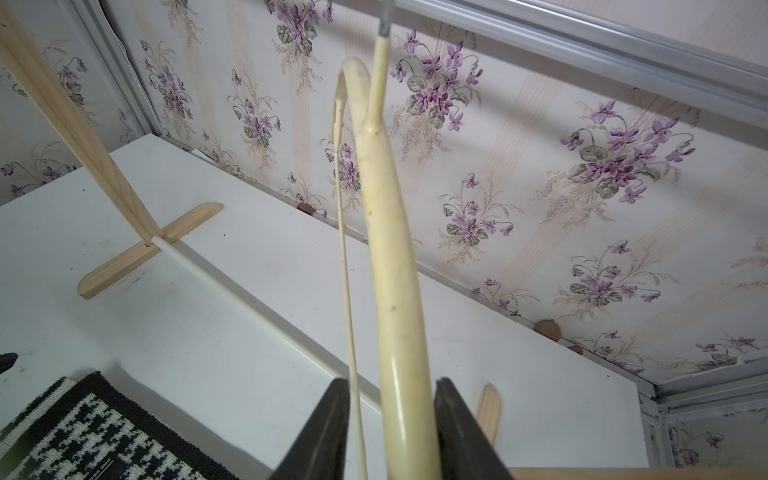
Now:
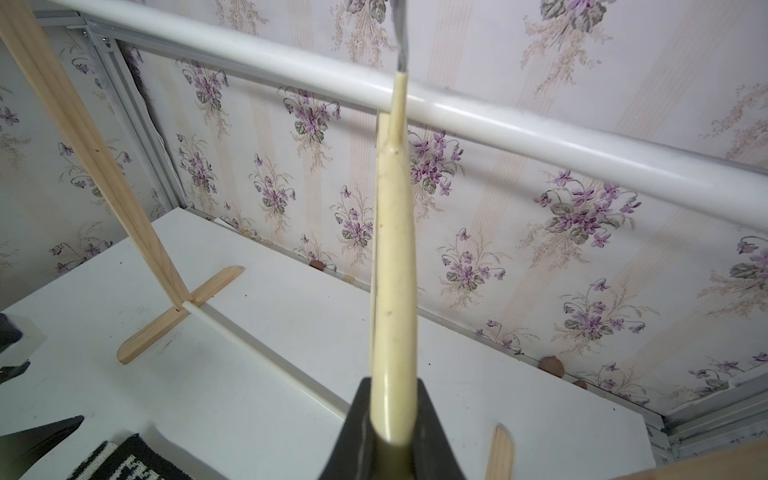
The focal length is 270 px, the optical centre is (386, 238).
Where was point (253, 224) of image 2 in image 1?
[235, 158]
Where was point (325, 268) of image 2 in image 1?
[315, 212]
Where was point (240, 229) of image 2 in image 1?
[221, 163]
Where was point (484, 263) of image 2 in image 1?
[490, 216]
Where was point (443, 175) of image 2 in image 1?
[454, 104]
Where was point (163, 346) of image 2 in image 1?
[130, 282]
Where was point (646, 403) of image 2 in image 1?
[640, 371]
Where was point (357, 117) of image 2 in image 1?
[353, 19]
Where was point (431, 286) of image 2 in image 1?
[428, 238]
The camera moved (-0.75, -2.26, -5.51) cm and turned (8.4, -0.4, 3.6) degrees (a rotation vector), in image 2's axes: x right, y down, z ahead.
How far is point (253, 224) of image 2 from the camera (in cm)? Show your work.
Same point in image 1: (235, 158)
Lens distortion: small
With the camera's turn undone = (235, 158) rotated by (-8.4, 0.4, -3.6) degrees = (238, 209)
Shift in x = 238 - 253 = -15 px
Pixels from centre = 238 - 386 = -148 px
Depth = (focal length * move right - pixels from centre * move ahead) / shift = (270 * (-0.75) - (-148) * (-5.51)) / (-15) = (-202.5 - 815.48) / (-15) = -1017.98 / (-15) = 67.9 cm
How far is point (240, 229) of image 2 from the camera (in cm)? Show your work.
Same point in image 1: (221, 163)
Lens distortion: small
With the camera's turn undone = (221, 163) rotated by (-8.4, 0.4, -3.6) degrees = (225, 214)
Shift in x = 225 - 240 = -15 px
Pixels from centre = 225 - 386 = -161 px
Depth = (focal length * move right - pixels from centre * move ahead) / shift = (270 * (-0.75) - (-161) * (-5.51)) / (-15) = (-202.5 - 887.11) / (-15) = -1089.61 / (-15) = 72.6 cm
